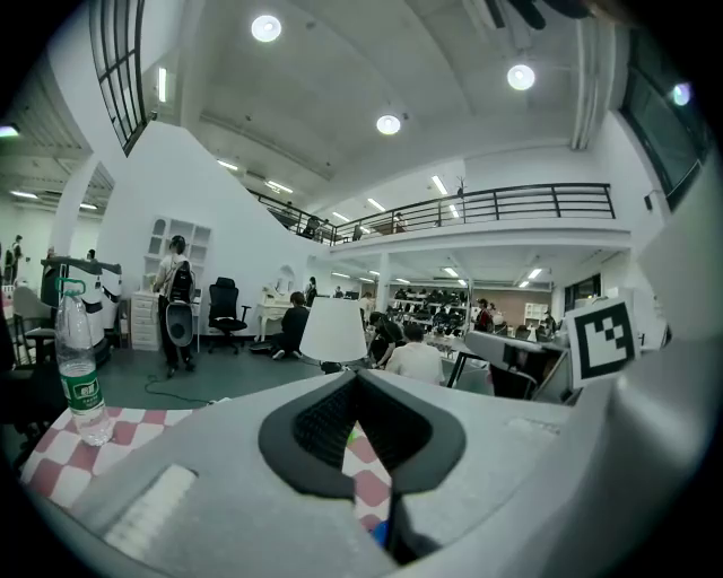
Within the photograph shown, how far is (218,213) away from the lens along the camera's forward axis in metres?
2.340

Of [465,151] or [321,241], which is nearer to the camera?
[465,151]

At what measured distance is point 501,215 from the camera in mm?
2930

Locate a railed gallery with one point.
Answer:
(531, 202)

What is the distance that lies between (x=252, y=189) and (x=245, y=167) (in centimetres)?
95.9

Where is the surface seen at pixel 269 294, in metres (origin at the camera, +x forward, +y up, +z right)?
(3.116, -0.170, -1.669)

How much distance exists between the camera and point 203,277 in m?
2.226

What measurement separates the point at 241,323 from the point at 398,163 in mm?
5626

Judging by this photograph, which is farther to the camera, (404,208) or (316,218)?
(316,218)

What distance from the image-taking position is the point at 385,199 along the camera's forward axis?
676.8cm

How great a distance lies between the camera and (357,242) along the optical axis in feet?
16.320

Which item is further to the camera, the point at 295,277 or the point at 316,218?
the point at 316,218

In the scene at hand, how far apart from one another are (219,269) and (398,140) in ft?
18.149

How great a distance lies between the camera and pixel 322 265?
6.941 metres

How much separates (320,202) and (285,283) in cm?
523.3

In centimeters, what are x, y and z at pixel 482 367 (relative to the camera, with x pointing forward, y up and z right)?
(303.5, -180.9, 279.7)

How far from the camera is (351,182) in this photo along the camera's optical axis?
18.877ft

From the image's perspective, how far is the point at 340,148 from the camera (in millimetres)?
4808
